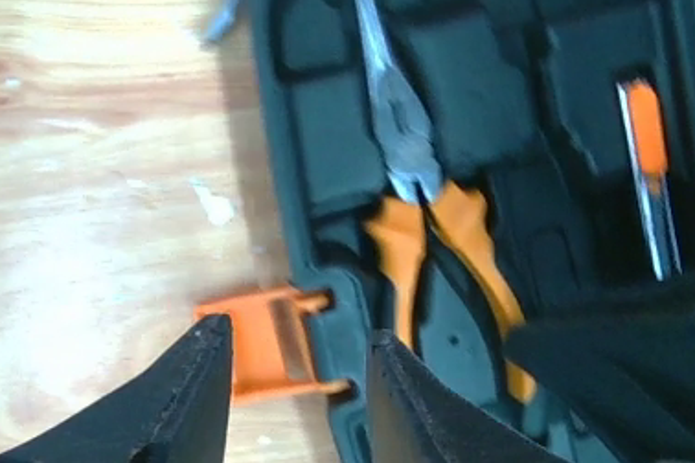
### Reading the image line by line, starting at the top like a page of text, which of the pliers located at (x=425, y=199) or the screwdriver located at (x=638, y=94) comes earlier?
The screwdriver.

### Suppose a gust pushed the screwdriver located at (x=638, y=94) rightward in the camera's view. Would that bring it nearer to the pliers located at (x=425, y=199) side to side?
No.

### To pan the camera from the screwdriver located at (x=638, y=94) toward the pliers located at (x=425, y=199), which way should it not turn, left or right?
Right.

